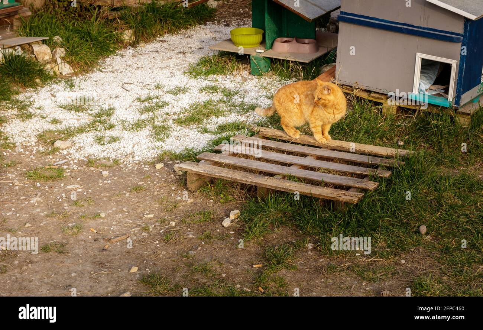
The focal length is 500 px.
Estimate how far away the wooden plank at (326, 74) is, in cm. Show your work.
Endpoints: (315, 80), (335, 65)
Actual size ≈ 31.2 cm
Size in the image = √((335 - 315)² + (80 - 65)²) = 25 px
Depth = focal length × actual size / size in the image = 500 × 31.2 / 25 = 624.0 cm
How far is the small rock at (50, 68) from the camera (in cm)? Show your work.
Endpoints: (44, 68), (58, 68)
Actual size ≈ 21.2 cm
Size in the image = 58 - 44 = 14 px
Depth = focal length × actual size / size in the image = 500 × 21.2 / 14 = 757.1 cm
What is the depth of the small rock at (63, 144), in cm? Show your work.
Endpoints: (53, 144), (71, 145)
Actual size ≈ 21.7 cm
Size in the image = √((71 - 53)² + (145 - 144)²) = 18 px
Depth = focal length × actual size / size in the image = 500 × 21.7 / 18 = 602.8 cm
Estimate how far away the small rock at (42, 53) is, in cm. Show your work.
Endpoints: (33, 52), (51, 52)
Actual size ≈ 27.3 cm
Size in the image = 51 - 33 = 18 px
Depth = focal length × actual size / size in the image = 500 × 27.3 / 18 = 758.3 cm
